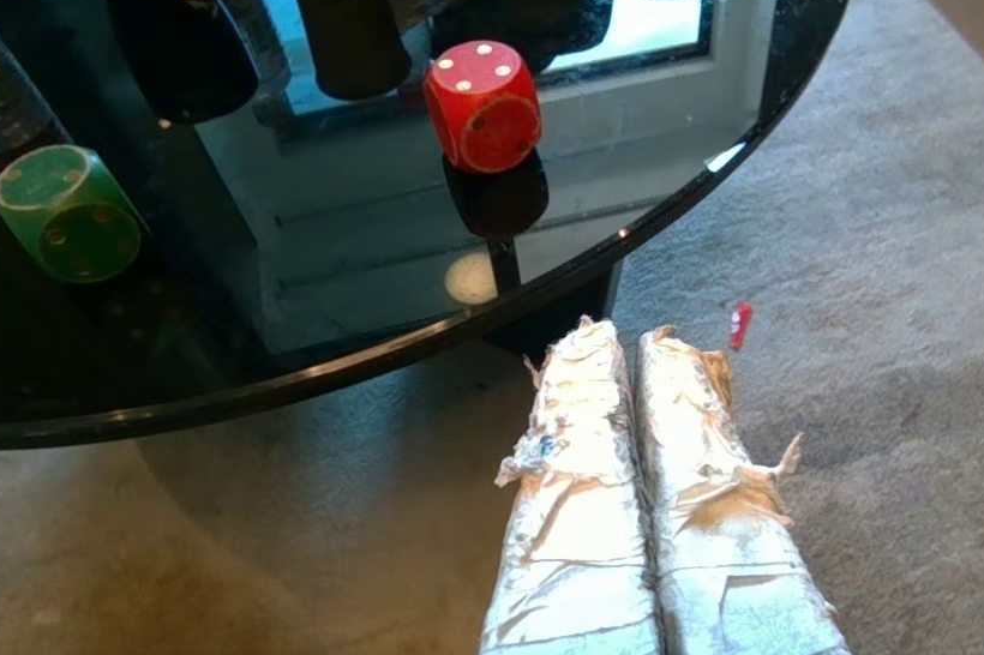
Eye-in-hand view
(1) If a robot asked for the item further left, in the camera's view, chose wrongly, which did it take, the green die at (60, 202) or the red die at (481, 94)?
Options: the red die | the green die
Solution: the red die
(2) Horizontally speaking, is the green die at (60, 202) between the red die at (481, 94) and the right edge of the image?
Options: yes | no
Solution: no
